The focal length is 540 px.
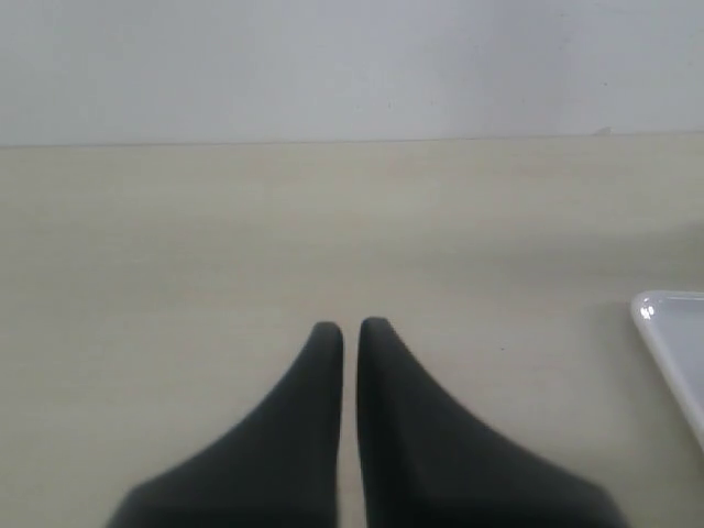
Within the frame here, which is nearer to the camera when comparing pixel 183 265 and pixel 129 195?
pixel 183 265

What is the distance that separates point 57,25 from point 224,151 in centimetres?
21.6

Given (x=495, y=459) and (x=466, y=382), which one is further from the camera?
(x=466, y=382)

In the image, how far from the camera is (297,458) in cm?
6.3

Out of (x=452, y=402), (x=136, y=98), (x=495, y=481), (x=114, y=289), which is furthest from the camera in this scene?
(x=136, y=98)

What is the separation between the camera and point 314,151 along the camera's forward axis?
660 mm

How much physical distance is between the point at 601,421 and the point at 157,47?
560 millimetres

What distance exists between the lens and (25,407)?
0.339m

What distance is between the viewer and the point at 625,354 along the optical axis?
372 mm

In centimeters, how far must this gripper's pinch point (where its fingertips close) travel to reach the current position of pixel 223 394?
25.0

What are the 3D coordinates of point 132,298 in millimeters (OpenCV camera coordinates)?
(-170, 46, 427)

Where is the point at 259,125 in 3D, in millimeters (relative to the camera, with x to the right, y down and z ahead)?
(-111, -139, 664)

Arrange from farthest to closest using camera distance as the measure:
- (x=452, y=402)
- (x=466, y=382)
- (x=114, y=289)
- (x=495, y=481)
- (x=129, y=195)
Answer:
1. (x=129, y=195)
2. (x=114, y=289)
3. (x=466, y=382)
4. (x=452, y=402)
5. (x=495, y=481)

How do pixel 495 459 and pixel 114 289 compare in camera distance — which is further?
pixel 114 289

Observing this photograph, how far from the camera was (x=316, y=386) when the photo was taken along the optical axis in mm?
85

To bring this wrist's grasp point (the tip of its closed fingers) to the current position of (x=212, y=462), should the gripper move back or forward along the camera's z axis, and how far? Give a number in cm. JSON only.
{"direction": "back", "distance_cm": 5.8}

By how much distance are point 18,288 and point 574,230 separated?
1.581 ft

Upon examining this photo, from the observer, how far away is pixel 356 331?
0.393m

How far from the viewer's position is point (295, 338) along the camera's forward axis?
15.24 inches

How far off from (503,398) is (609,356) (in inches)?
3.44

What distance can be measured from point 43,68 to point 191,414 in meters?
0.479

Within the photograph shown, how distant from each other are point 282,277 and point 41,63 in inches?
15.88

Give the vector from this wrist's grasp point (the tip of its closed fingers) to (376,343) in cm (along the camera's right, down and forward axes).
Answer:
(0.3, -1.2, -1.7)

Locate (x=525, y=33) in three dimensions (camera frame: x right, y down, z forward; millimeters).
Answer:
(197, -231, 612)

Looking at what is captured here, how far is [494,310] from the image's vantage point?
16.18 inches

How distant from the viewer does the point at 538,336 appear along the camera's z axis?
0.388m

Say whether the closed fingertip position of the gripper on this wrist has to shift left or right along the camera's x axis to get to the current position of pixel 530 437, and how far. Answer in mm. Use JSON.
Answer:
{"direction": "right", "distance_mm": 104}
